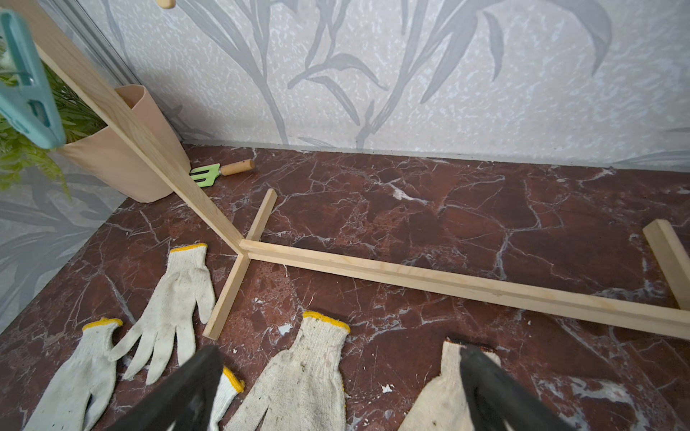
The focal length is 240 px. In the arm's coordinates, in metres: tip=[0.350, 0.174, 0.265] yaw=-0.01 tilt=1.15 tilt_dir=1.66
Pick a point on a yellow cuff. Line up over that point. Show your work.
Yellow cuff: at (312, 315)
Spot straight below the gripper: (381, 404)
Offset right in the image ~ -0.087 m
Offset up in the image ~ 0.096 m
Image right, in the arm's axes = (cos(yaw), sin(yaw)) = (cos(-0.01), sin(-0.01)) = (1.000, -0.010)
Image up, in the arm's axes = (-sin(yaw), cos(yaw)) = (0.010, 1.000)
Move = offset right * image right + offset up * image up = -0.087 * (1.000, -0.010) + 0.096 * (0.010, 1.000) = (-0.086, 0.097) m
Target = tip + move = (0.350, 0.174) + (-0.086, 0.097) = (0.264, 0.271) m
Distance to move = sqrt((-0.086)**2 + 0.097**2) = 0.130 m
Lined up to begin with (within 0.02 m)? 0.130 >= 0.02, so no
